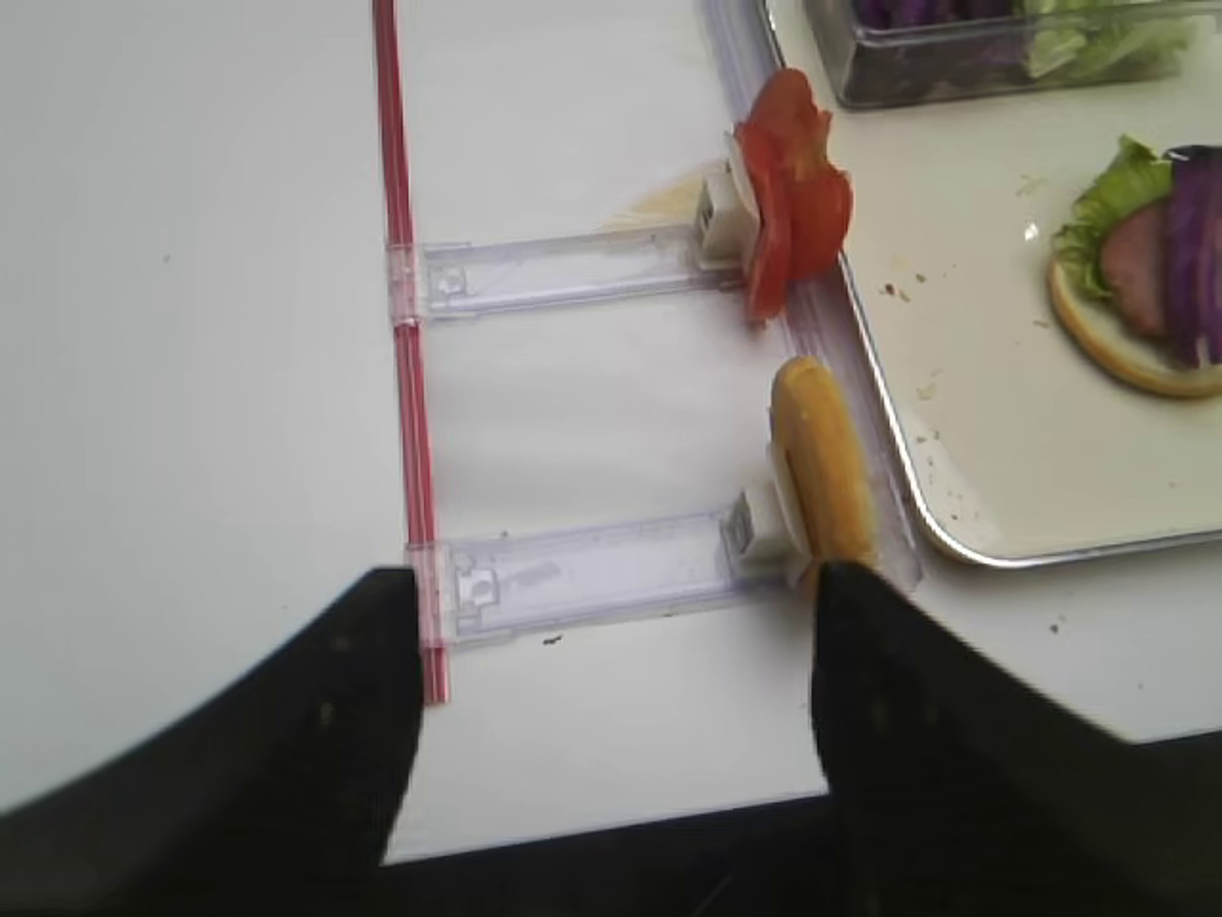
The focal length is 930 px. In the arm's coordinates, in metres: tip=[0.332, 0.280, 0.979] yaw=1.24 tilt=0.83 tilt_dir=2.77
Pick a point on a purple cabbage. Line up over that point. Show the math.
Purple cabbage: at (1194, 214)
Where the gripper would land: (586, 781)
Gap right in the image: about 0.239 m
Gap up in the image: about 0.203 m
Image right, in the arm's axes = (cos(yaw), sin(yaw)) = (cos(1.24), sin(1.24)) = (0.325, 0.946)
Image up, in the arm's axes = (-sin(yaw), cos(yaw)) = (-0.946, 0.325)
Move = gap right * image right + gap up * image up = 0.239 * (0.325, 0.946) + 0.203 * (-0.946, 0.325) = (-0.114, 0.292) m
New position = tip + move = (0.332, 0.280) + (-0.114, 0.292) = (0.218, 0.572) m
Length of the move = sqrt((-0.114)^2 + 0.292^2) = 0.313 m
Lined up already (within 0.02 m)? 0.313 >= 0.02, so no
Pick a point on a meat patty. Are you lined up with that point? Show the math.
Meat patty: at (1131, 258)
Where the gripper would land: (586, 781)
Gap right in the image: about 0.220 m
Gap up in the image: about 0.193 m
Image right, in the arm's axes = (cos(yaw), sin(yaw)) = (cos(1.24), sin(1.24)) = (0.325, 0.946)
Image up, in the arm's axes = (-sin(yaw), cos(yaw)) = (-0.946, 0.325)
Move = gap right * image right + gap up * image up = 0.220 * (0.325, 0.946) + 0.193 * (-0.946, 0.325) = (-0.111, 0.271) m
New position = tip + move = (0.332, 0.280) + (-0.111, 0.271) = (0.221, 0.551) m
Length of the move = sqrt((-0.111)^2 + 0.271^2) = 0.293 m
Lined up (within 0.02 m)? 0.293 >= 0.02, so no
